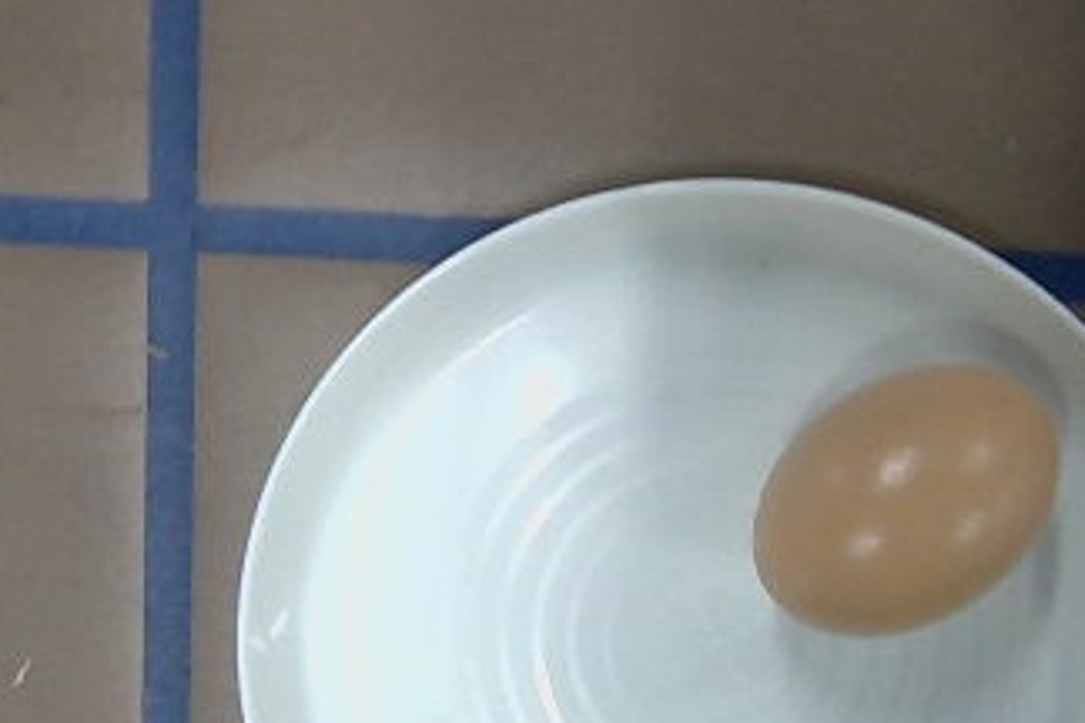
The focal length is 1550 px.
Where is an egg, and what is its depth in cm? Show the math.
Pixel: (909, 500)
Edge pixels: (760, 581), (1053, 419)
Size in the image = sqrt((1053 - 760)^2 + (581 - 419)^2) = 335 px
Actual size: about 6.2 cm
Distance from the camera = focal length * actual size / size in the image = 1550 * 6.2 / 335 = 28.7 cm
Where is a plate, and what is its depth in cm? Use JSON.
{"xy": [450, 634], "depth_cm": 30.3}
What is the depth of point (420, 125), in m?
0.295
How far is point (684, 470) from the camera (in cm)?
29.6
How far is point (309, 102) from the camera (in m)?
0.296
